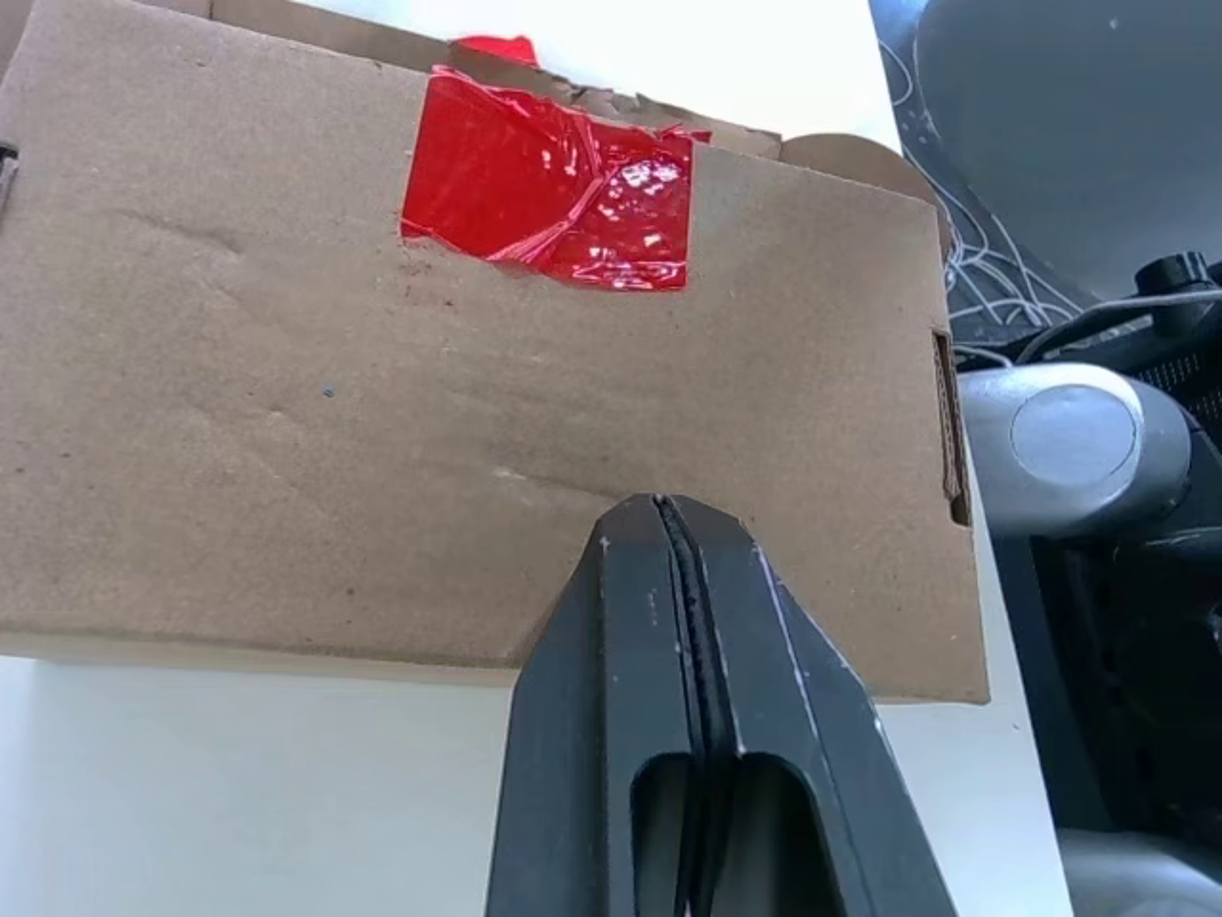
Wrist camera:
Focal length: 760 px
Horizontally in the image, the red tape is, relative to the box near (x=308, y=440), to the right.
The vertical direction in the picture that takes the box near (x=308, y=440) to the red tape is up.
